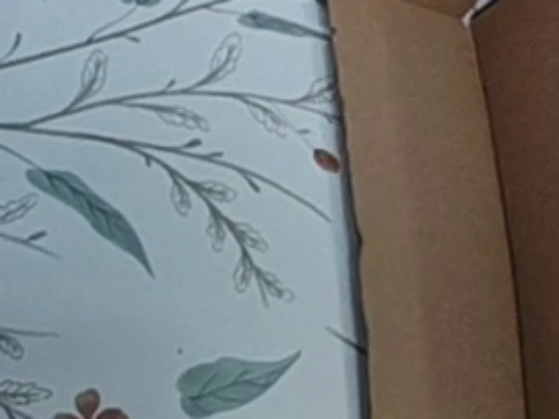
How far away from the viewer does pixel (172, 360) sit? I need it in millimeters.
Roughly 151 millimeters

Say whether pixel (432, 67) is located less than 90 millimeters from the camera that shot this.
No

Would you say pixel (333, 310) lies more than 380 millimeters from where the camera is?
No

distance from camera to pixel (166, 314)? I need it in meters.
Roughly 0.153 meters

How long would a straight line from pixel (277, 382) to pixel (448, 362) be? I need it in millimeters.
Roughly 50 millimeters

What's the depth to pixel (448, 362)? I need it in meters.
Roughly 0.181 meters

